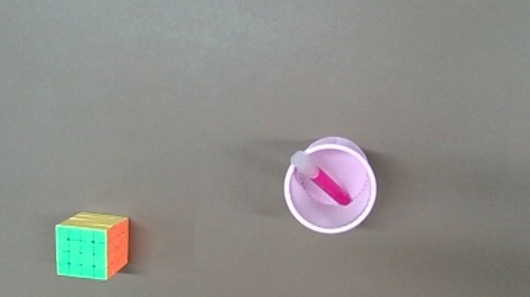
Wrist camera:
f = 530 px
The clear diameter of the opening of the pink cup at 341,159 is 8.3 cm.
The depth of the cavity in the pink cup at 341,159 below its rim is 8.3 cm.
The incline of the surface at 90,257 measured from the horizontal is 0°.
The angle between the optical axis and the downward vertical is 12°.
